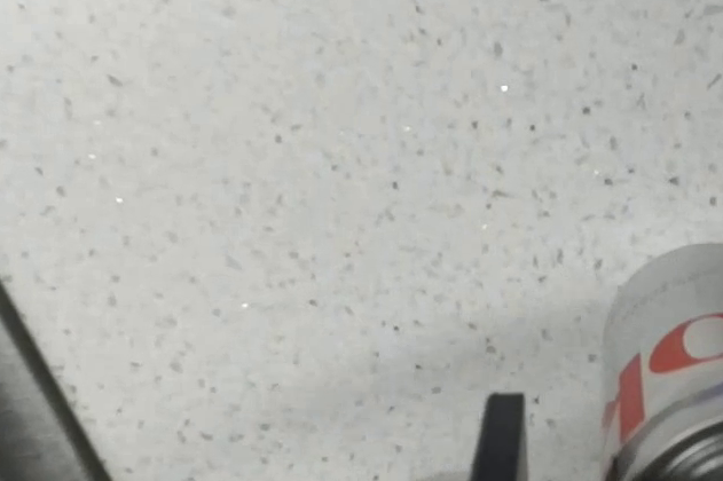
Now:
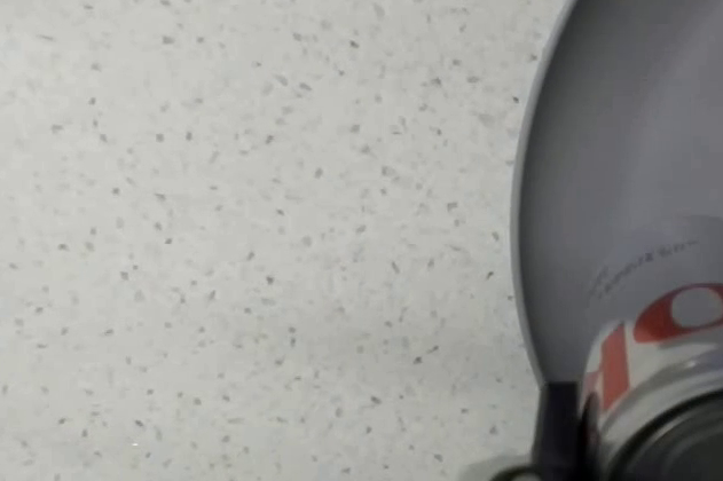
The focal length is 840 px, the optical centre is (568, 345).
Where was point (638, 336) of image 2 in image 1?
moved
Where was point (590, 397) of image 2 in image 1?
moved
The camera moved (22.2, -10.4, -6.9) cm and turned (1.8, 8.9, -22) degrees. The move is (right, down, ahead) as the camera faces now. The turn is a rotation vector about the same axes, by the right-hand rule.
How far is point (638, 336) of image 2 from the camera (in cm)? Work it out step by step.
In image 1: it moved, so can't triangulate
Depth ≈ 15.8 cm
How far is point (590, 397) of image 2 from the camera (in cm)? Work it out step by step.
In image 1: it moved, so can't triangulate
Depth ≈ 15.9 cm
